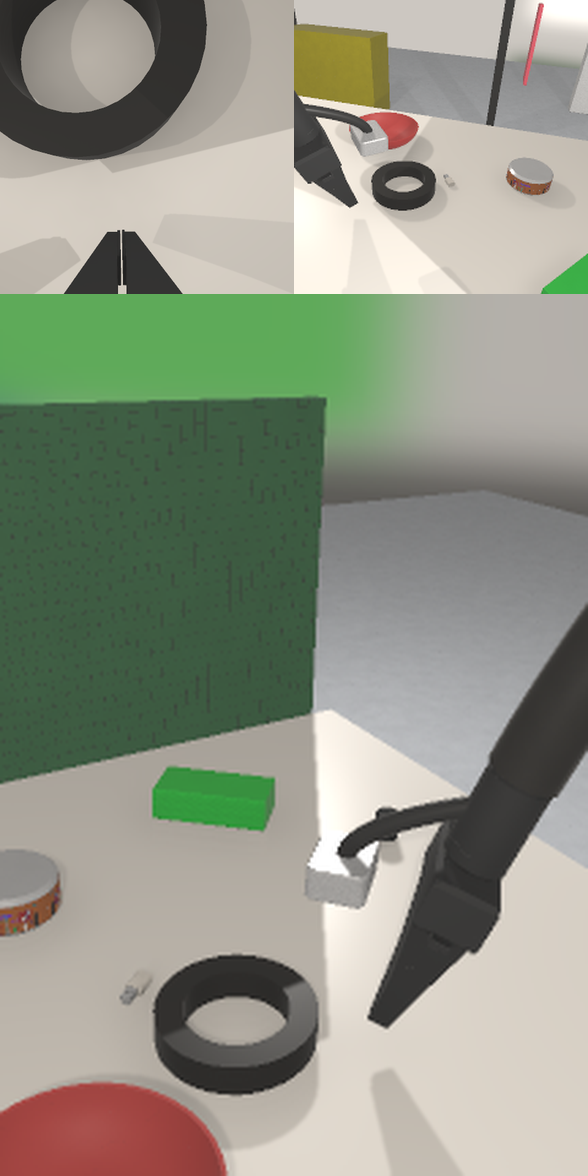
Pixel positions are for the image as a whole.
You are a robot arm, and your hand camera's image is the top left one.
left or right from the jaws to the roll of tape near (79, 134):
Left
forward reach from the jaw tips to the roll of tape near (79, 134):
0.013 metres
